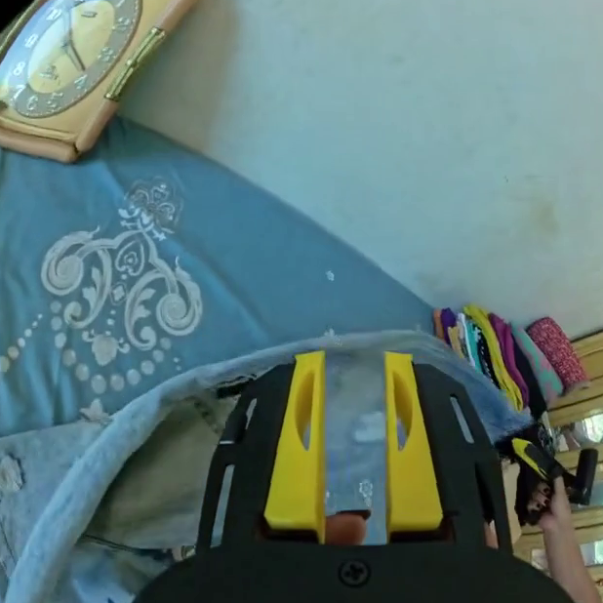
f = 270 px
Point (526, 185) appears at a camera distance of 19.1 in.
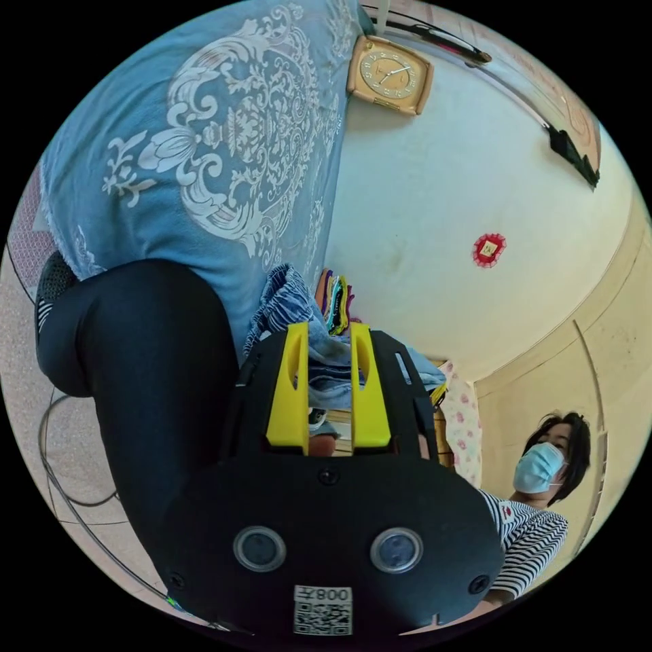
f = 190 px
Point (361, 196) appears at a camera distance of 33.1 in.
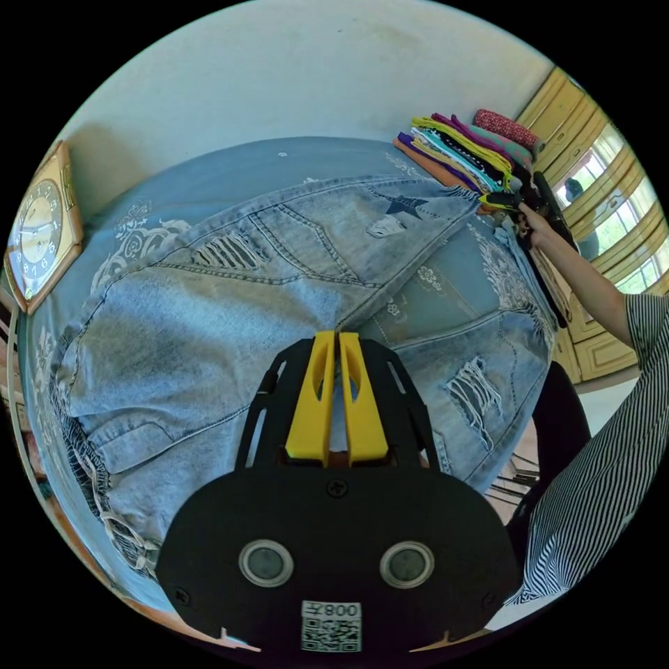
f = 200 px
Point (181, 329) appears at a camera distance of 7.7 in.
